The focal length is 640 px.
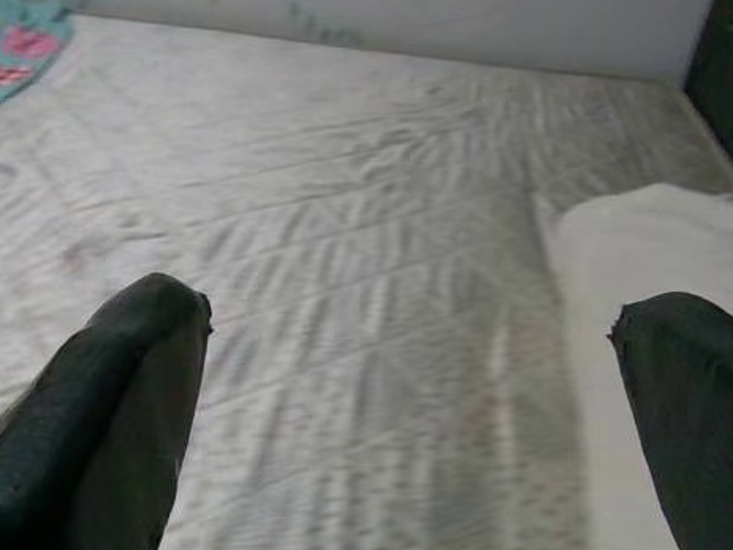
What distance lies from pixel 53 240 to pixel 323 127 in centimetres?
48.2

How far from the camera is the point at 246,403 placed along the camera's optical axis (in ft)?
1.932

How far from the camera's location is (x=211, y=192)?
2.924ft

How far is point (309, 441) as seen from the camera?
0.561m

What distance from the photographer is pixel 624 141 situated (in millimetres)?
1113

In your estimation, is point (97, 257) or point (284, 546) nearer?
point (284, 546)

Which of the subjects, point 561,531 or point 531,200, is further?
point 531,200

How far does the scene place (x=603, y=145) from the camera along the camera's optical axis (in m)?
1.104

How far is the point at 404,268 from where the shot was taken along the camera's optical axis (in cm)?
78.1

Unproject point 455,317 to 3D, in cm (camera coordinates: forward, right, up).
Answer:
(71.6, 9.8, -4.8)

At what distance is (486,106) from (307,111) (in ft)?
1.090

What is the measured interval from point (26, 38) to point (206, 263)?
879 mm

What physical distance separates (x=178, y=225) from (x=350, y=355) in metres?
0.312

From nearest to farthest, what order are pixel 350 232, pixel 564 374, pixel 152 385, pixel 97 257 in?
pixel 152 385, pixel 564 374, pixel 97 257, pixel 350 232

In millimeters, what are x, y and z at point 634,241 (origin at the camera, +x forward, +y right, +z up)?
(646, 266, 33)

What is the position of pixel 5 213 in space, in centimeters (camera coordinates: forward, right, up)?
(81.4, -45.8, 7.8)

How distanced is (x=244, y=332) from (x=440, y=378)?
20.6cm

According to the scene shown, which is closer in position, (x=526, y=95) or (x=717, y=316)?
(x=717, y=316)

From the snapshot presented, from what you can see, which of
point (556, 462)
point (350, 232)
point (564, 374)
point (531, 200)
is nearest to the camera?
point (556, 462)

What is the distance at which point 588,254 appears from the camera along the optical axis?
0.694 metres

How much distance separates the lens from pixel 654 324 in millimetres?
94

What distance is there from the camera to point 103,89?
1.154 m

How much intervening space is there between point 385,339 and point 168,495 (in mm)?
592
